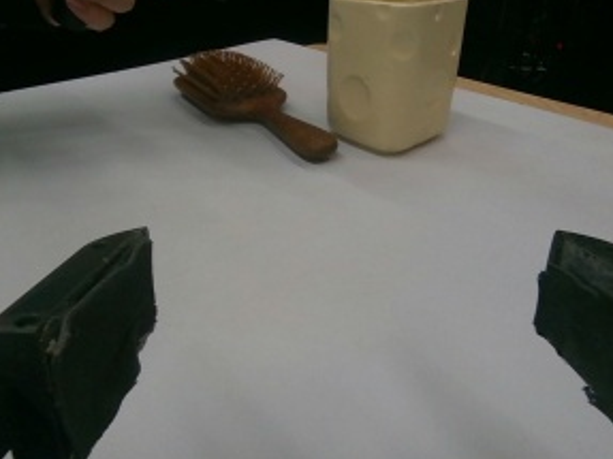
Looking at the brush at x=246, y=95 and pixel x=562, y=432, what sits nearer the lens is pixel x=562, y=432.
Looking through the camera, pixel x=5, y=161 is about 36.8cm away.
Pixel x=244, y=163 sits 35.7cm from the camera.
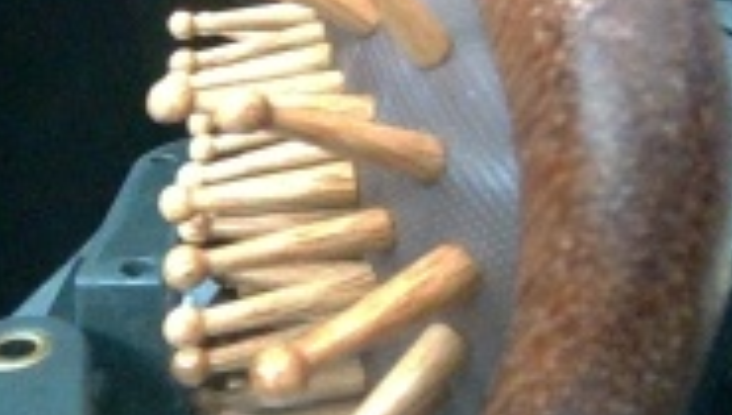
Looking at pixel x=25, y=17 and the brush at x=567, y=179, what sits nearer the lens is the brush at x=567, y=179.
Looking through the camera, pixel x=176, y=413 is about 8.4cm away.
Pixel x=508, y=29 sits 5.8cm from the camera.
